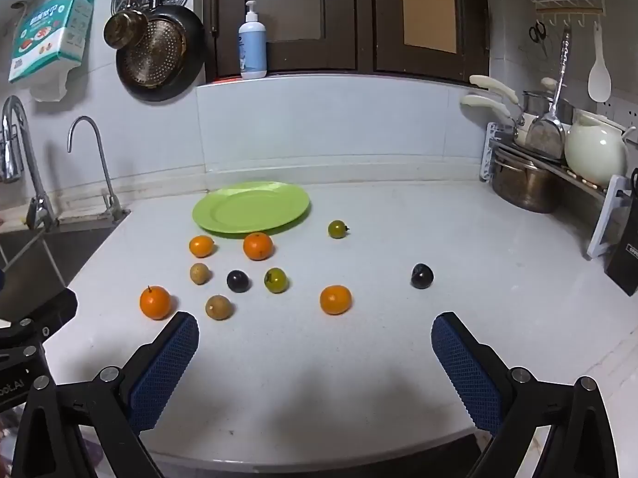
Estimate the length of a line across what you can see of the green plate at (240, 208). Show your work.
Real size ≈ 21.8 cm
Edge pixels: (192, 216), (309, 198)
Size in pixels = √((309 − 192)² + (216 − 198)²) = 118 px
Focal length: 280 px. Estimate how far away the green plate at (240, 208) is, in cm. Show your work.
Distance from the camera = focal length × real size ÷ size in pixels = 280 × 21.8 ÷ 118 = 51.7 cm
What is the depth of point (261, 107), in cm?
56.9
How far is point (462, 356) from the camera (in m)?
0.08
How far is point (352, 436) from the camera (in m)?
0.18
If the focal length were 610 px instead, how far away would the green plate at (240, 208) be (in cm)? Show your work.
Distance from the camera = focal length × real size ÷ size in pixels = 610 × 21.8 ÷ 118 = 112.7 cm
